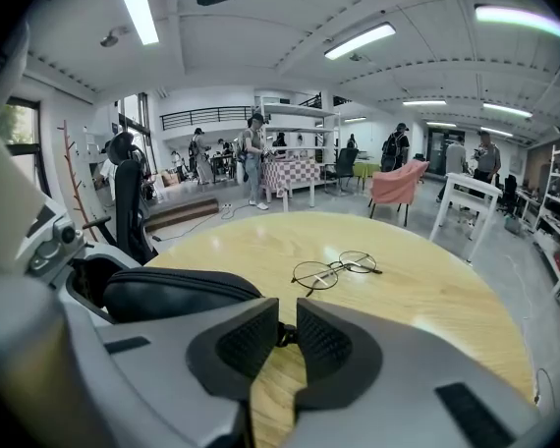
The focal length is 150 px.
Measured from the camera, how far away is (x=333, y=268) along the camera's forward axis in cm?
19.5

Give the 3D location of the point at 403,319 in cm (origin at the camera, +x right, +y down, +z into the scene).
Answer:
(13.0, 10.3, 11.1)

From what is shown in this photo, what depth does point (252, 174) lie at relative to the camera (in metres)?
2.474

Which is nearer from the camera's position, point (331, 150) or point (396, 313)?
point (396, 313)

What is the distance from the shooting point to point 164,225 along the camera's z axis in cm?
227.6

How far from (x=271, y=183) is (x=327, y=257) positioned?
2286mm

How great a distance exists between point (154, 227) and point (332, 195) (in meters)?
3.526

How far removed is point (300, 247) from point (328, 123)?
4.294m

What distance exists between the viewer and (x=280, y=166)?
1.930 metres

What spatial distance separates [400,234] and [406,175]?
1802mm

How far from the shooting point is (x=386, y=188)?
62.17 inches

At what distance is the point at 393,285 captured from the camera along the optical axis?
15.2 centimetres

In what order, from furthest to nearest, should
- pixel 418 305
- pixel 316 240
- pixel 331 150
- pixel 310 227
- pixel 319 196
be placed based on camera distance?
pixel 331 150
pixel 319 196
pixel 310 227
pixel 316 240
pixel 418 305

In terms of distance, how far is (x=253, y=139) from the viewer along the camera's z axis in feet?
7.181

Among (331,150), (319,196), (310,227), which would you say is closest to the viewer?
(310,227)

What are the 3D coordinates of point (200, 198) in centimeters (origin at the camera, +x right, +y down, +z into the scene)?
(-155.0, -49.0, 272.4)

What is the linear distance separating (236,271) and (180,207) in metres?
2.836

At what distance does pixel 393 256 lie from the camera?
0.647ft

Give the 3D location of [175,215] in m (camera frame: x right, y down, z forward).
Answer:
(-1.873, -0.153, 2.376)

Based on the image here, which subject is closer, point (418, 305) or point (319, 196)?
point (418, 305)

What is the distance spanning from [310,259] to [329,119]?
170.39 inches

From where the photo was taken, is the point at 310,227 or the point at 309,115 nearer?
the point at 310,227

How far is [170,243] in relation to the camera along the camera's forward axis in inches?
71.00
